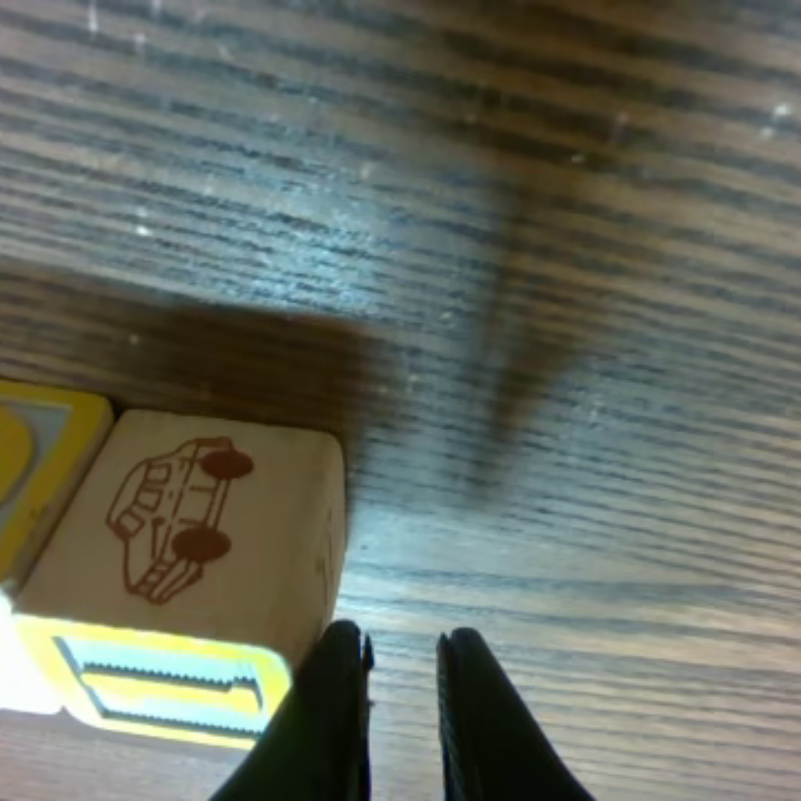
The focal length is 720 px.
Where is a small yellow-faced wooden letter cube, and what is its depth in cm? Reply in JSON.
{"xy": [174, 608], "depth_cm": 7.7}
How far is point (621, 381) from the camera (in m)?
0.08
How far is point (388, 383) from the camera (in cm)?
8.7
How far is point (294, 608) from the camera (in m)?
0.08
